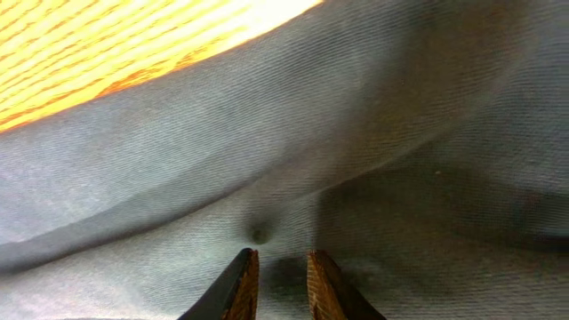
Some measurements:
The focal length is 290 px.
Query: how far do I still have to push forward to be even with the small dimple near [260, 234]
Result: The fingertips would draw even with the small dimple near [260, 234] after a forward move of 1.5 centimeters.
